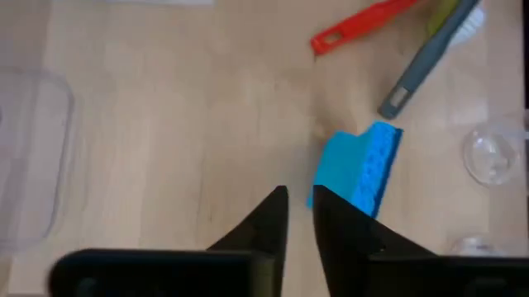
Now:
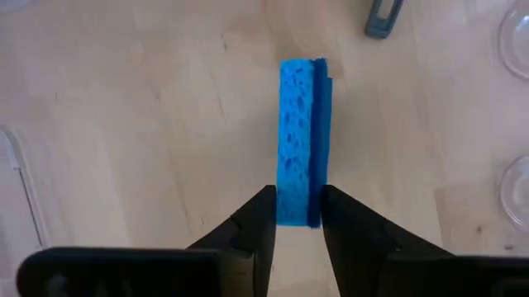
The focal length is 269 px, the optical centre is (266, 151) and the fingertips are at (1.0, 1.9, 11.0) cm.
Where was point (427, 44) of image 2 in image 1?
[418, 133]
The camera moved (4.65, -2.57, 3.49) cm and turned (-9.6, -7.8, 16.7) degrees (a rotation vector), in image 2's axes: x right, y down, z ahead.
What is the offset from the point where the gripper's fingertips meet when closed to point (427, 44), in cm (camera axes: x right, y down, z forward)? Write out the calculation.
In image 1: (418, 133)
Lens distortion: small
With the camera's turn undone = (418, 133) rotated by (9.6, 7.8, -16.7) degrees = (457, 28)
Disparity in x = 457 − 427 = 30 px
Pixels from centre = 457 − 266 = 191 px
Depth = (focal length × move right − pixels from centre × move ahead) ÷ disparity = (269 × 4.65 − 191 × 3.49) ÷ 30 = (1250.85 − 666.59) ÷ 30 = 584.26 ÷ 30 = 19.5 cm
Right of the camera ≈ 11.9 cm
Down from the camera ≈ -7.9 cm
Offset = (right, down, depth) − fingertips = (11.9, -7.9, 19.5) − (1.0, 1.9, 11.0) = (10.9, -9.8, 8.5) cm
Would closing now pinch that exact spot? no
